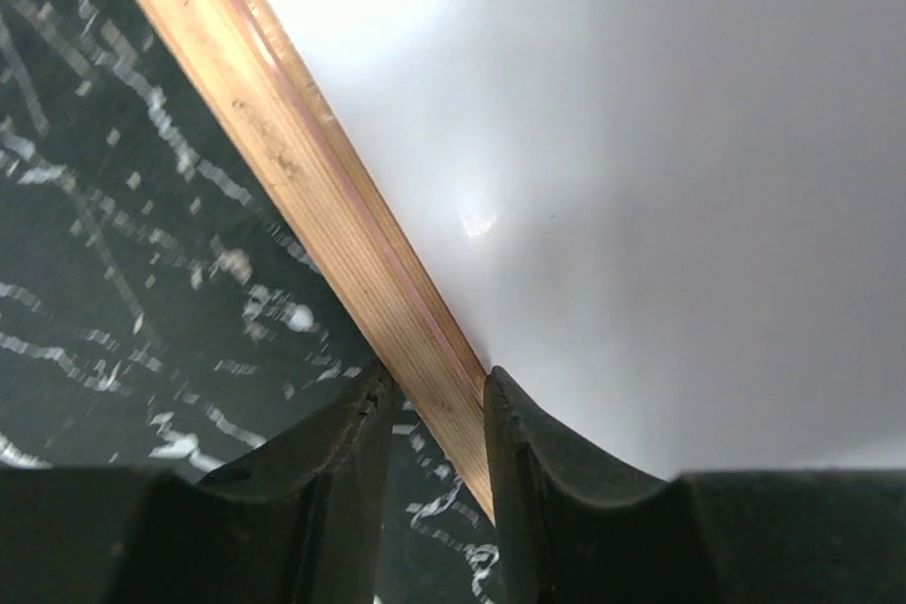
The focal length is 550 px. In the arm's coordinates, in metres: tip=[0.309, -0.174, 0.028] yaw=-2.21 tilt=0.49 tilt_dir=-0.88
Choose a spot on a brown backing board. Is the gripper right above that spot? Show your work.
Brown backing board: at (223, 34)
Going straight down, the gripper lands at: (435, 364)
Offset right in the image ≈ -0.044 m
Offset up in the image ≈ 0.083 m
Image right, in the arm's axes = (cos(yaw), sin(yaw)) = (cos(-2.21), sin(-2.21)) = (-0.597, -0.803)
Image up, in the arm's axes = (-sin(yaw), cos(yaw)) = (0.803, -0.597)
Move = offset right × image right + offset up × image up = -0.044 × (-0.597, -0.803) + 0.083 × (0.803, -0.597) = (0.093, -0.014) m
Goal = tip + move = (0.309, -0.174) + (0.093, -0.014) = (0.402, -0.188) m
Distance to move = √(0.093² + (-0.014)²) = 0.094 m
Lined up (within 0.02 m)? 0.094 ≥ 0.02, so no
